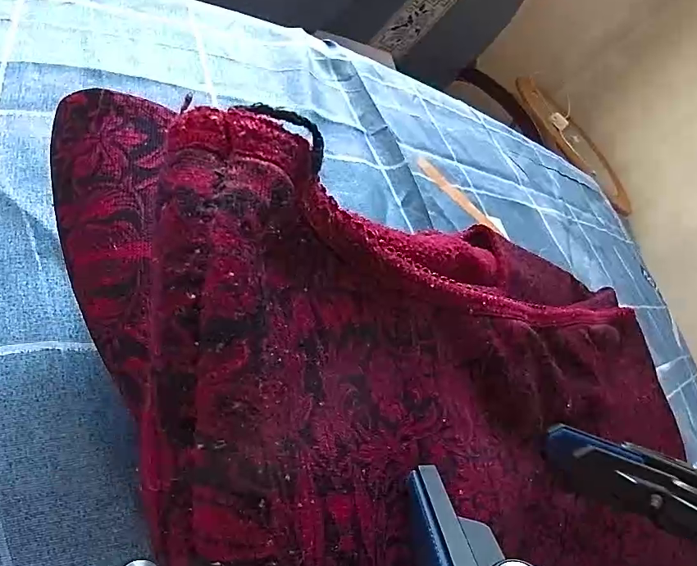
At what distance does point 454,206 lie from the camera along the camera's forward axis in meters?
0.395

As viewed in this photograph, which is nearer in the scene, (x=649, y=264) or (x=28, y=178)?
(x=28, y=178)

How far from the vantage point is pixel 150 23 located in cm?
29.7

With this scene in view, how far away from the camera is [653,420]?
32.4cm

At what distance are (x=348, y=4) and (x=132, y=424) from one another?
1185mm

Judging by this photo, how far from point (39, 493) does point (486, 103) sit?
1.445 m

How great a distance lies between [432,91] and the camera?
52.8 centimetres

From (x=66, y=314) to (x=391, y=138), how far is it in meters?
0.284

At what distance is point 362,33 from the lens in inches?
46.82

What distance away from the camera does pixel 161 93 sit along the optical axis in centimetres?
26.3

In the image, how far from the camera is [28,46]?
0.221 meters

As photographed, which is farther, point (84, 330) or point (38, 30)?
point (38, 30)

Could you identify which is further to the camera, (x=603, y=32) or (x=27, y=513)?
(x=603, y=32)

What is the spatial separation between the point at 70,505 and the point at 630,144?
2.058m

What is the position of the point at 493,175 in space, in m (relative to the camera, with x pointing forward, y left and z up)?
(0.491, -0.147, 0.111)

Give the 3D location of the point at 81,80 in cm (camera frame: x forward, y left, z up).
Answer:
(23.2, 14.2, 11.5)

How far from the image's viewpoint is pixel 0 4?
22.5 centimetres

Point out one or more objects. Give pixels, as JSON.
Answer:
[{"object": "dark red patterned knit garment", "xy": [340, 382]}]
